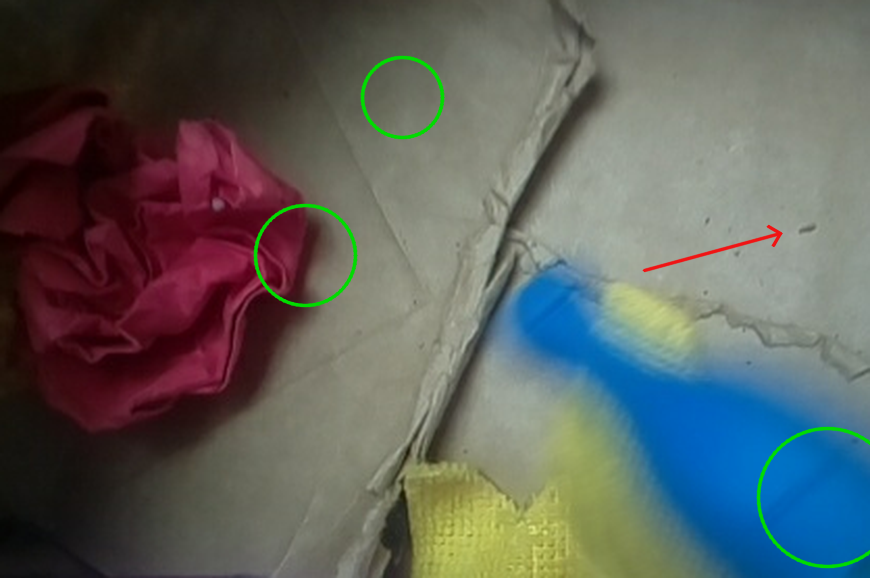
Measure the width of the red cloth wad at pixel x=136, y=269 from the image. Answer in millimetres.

around 52 millimetres

